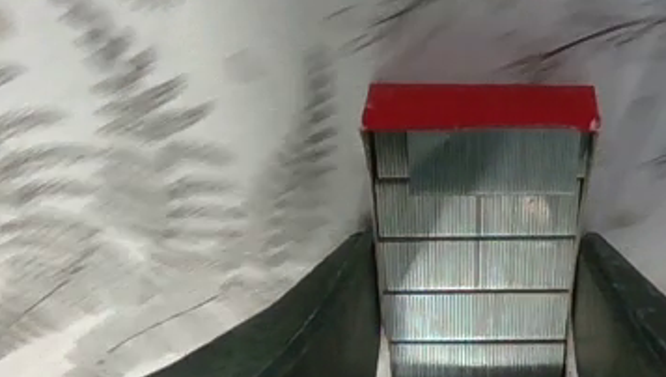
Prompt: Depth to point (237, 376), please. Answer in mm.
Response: 86

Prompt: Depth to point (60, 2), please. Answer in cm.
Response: 13.0

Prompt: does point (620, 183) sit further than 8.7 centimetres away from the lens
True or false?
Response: True

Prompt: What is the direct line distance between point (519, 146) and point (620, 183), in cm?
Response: 2.7

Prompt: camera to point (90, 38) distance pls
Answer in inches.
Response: 5.2

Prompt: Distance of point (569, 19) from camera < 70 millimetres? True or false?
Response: False

